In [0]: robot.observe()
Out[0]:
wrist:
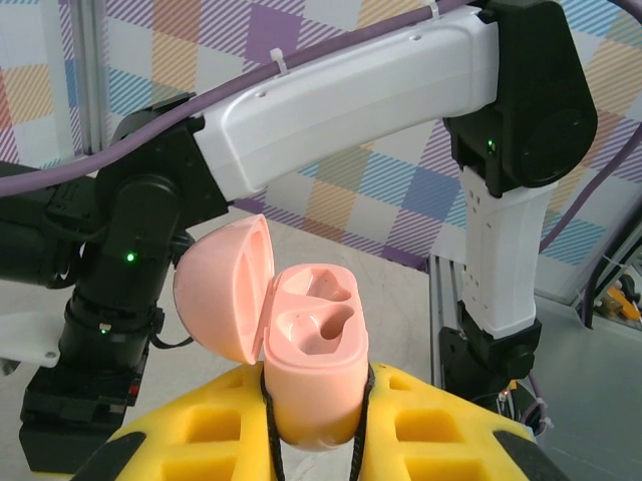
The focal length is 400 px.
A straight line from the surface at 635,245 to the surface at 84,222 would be 82 centimetres long.
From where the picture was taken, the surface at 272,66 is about 23 centimetres away.
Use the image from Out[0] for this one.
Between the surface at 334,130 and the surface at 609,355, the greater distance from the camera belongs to the surface at 609,355.
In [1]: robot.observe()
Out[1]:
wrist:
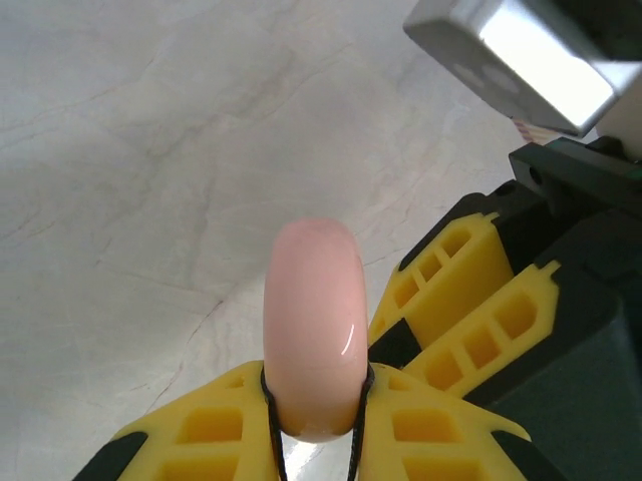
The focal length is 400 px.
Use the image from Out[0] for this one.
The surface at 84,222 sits 23 centimetres from the camera.
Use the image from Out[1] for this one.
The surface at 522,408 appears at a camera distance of 8 centimetres.
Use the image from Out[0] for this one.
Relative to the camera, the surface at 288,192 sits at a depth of 80 centimetres.
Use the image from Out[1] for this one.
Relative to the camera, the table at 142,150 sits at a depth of 20 centimetres.
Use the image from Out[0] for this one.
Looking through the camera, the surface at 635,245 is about 67 centimetres away.
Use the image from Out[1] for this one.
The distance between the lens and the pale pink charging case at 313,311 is 7 centimetres.
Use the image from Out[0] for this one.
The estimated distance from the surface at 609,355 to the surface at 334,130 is 69 centimetres.
